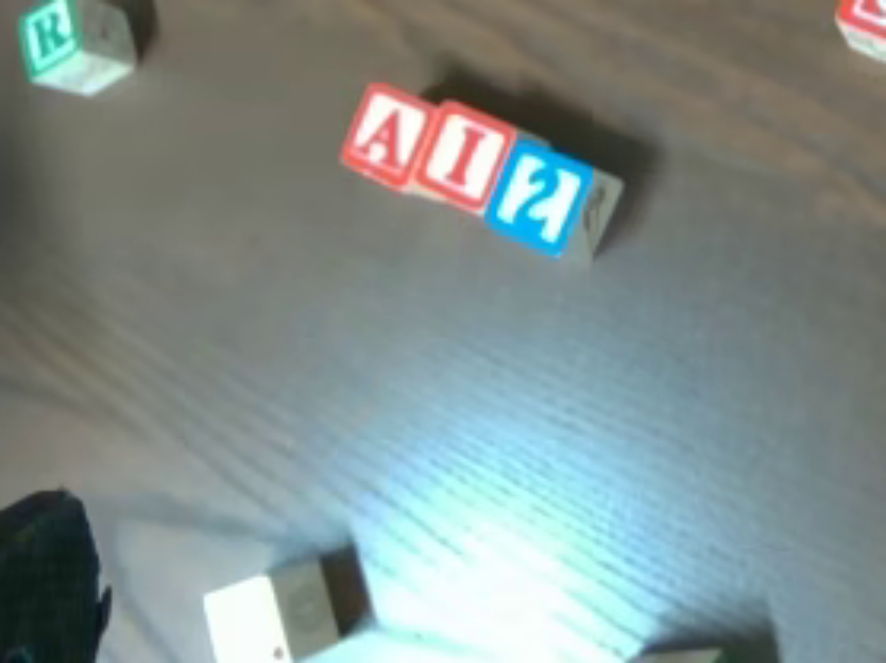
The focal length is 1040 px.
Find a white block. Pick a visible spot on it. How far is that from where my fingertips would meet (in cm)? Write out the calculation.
Where the fingertips would meet: at (581, 572), depth ≈ 9.5 cm
White block: at (269, 613), depth ≈ 34.7 cm
Ahead = object depth - fingertip depth = 34.7 - 9.5 = 25.2 cm
Right of the fingertips ≈ -10.6 cm
Down from the fingertips ≈ 10.7 cm
Total distance = √(ahead² + right² + down²) = √(25.2² + (-10.6)² + 10.7²) = 29.4 cm
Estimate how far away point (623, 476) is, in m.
0.337
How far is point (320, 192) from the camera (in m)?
0.394
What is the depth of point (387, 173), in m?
0.349
